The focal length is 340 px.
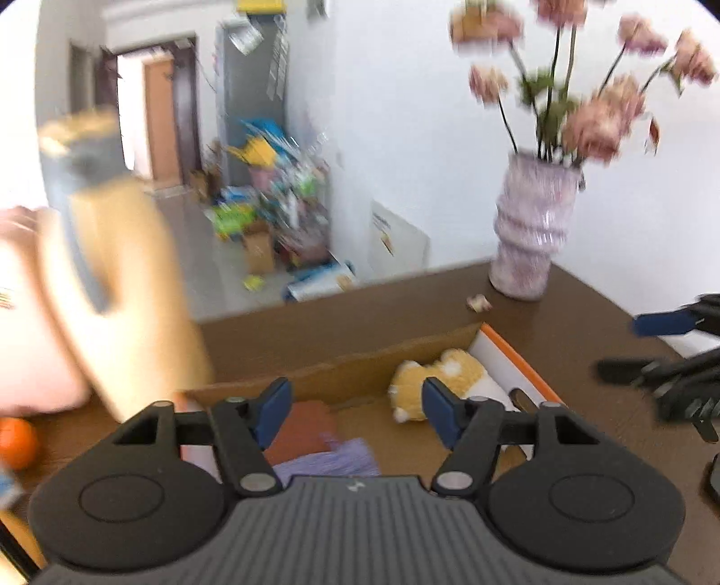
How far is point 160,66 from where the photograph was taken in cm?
298.1

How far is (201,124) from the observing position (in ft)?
11.37

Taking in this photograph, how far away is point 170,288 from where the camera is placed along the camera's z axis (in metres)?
0.28

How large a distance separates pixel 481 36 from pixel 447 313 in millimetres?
383

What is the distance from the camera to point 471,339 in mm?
364

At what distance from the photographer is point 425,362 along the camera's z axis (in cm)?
35.0

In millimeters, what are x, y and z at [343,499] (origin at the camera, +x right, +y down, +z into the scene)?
(-3, 36, 53)

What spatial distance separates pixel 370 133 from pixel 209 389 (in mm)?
1367

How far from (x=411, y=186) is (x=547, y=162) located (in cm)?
79.8

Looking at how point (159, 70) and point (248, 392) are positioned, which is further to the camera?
point (159, 70)

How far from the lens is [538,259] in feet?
1.62

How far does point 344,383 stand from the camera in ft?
1.06

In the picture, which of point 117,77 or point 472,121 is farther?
point 117,77

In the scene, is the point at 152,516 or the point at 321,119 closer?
the point at 152,516

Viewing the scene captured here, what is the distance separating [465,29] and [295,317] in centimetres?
40.9

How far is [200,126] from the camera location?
3.48 metres

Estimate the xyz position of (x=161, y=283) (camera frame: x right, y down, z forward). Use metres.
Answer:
(-0.177, -0.016, 0.266)

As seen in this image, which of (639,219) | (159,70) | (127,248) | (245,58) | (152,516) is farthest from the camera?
(159,70)

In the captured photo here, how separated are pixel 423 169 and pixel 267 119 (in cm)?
196.4

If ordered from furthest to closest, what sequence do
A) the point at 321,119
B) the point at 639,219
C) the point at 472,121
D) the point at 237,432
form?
1. the point at 321,119
2. the point at 472,121
3. the point at 639,219
4. the point at 237,432

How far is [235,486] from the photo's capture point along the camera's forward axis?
0.184ft

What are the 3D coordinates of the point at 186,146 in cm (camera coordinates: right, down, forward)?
(-220.0, -199.4, 357.7)

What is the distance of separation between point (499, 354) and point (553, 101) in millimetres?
333
